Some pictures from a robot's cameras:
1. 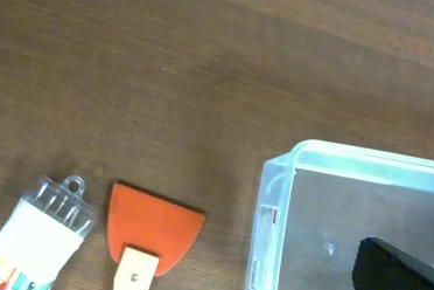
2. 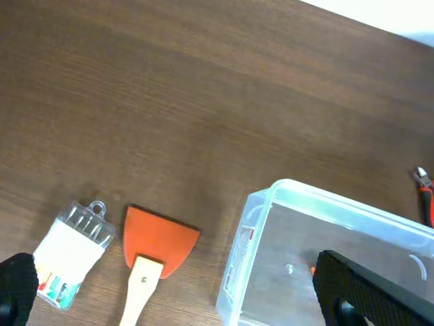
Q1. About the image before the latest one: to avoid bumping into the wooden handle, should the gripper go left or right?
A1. right

